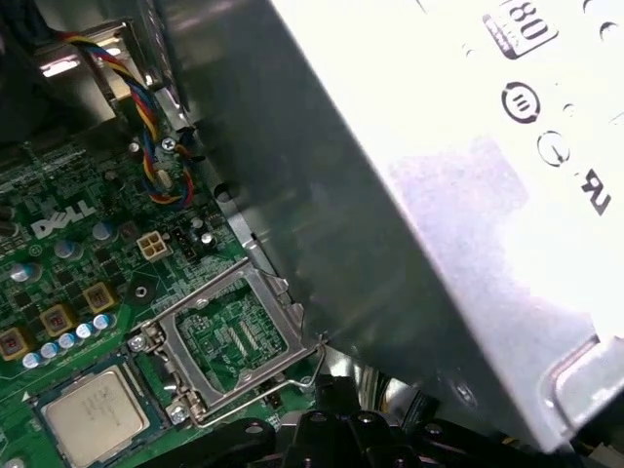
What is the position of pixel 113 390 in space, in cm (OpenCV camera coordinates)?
(-8.4, 6.4, 16.1)

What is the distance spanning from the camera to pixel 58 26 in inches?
5.35

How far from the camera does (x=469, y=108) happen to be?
5.4cm

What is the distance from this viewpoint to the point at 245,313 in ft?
0.597

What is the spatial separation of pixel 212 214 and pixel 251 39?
0.424 ft

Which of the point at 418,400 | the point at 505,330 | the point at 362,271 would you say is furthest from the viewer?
the point at 418,400

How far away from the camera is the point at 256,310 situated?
0.601 ft

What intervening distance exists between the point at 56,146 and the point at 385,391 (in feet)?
0.622

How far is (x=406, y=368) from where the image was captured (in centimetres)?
8.3

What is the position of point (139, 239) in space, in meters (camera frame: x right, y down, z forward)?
(-0.075, 0.000, 0.166)

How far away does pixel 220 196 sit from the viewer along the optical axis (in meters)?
0.196

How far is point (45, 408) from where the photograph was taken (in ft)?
0.513

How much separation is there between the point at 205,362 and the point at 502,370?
15.1cm

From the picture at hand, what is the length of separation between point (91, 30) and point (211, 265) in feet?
0.347

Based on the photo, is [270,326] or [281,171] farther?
[270,326]

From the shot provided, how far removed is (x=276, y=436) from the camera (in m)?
0.102

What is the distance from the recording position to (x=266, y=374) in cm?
16.8

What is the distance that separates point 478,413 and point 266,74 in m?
0.066

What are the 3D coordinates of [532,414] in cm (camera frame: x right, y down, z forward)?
(2.8, 2.3, 4.9)

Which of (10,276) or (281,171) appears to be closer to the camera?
(281,171)

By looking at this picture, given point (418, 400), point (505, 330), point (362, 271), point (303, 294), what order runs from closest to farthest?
1. point (505, 330)
2. point (362, 271)
3. point (303, 294)
4. point (418, 400)

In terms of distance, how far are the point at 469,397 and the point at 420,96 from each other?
4.7 centimetres

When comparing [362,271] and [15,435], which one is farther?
[15,435]
